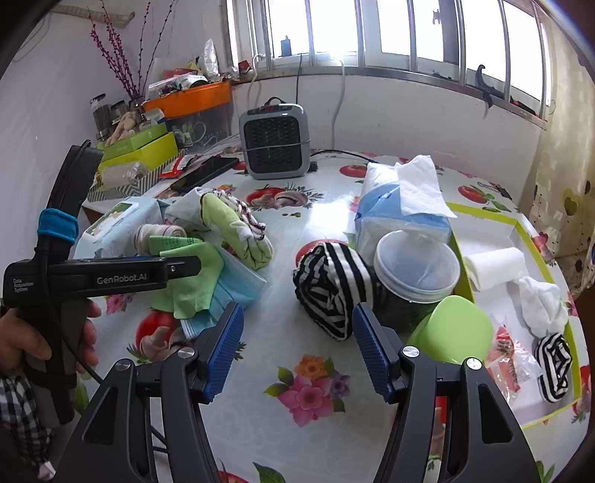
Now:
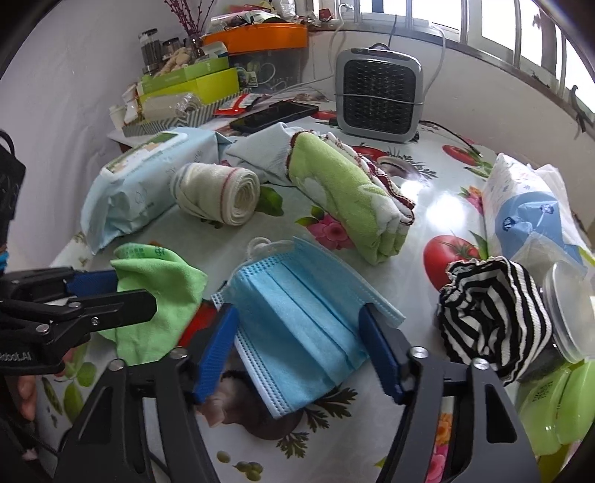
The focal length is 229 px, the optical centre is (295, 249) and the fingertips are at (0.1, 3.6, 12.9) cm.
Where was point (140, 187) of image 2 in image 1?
[113, 244]
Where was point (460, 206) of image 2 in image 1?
[339, 215]
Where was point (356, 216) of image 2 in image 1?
[233, 241]
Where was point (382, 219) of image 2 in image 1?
[241, 240]
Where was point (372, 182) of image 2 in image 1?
[239, 219]
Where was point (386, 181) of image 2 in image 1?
[249, 216]
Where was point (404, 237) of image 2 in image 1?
[268, 247]
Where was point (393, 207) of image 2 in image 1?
[247, 231]
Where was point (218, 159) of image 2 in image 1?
[162, 218]
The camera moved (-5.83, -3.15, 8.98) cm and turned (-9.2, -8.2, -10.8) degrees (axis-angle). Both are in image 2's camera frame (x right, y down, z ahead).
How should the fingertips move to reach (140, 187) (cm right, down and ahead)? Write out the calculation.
Same point in image 1: (113, 244)
Lens distortion: too large to triangulate
Depth ≈ 15.9 cm
Right of the camera ≈ -13.4 cm
Down from the camera ≈ -5.4 cm
From the fingertips = (right, down, depth) - fingertips = (-13.4, -5.4, 15.9) - (0.1, 3.6, 12.9) = (-13.5, -9.0, 3.0) cm
Would the fingertips close on that exact spot? no
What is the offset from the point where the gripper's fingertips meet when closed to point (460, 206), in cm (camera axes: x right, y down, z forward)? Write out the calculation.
Same point in image 1: (339, 215)
Lens distortion: too large to triangulate
Depth ≈ 18.8 cm
Right of the camera ≈ 17.0 cm
Down from the camera ≈ -4.4 cm
From the fingertips = (right, down, depth) - fingertips = (17.0, -4.4, 18.8) - (0.1, 3.6, 12.9) = (16.9, -8.0, 5.9) cm
Would the fingertips close on that exact spot? no
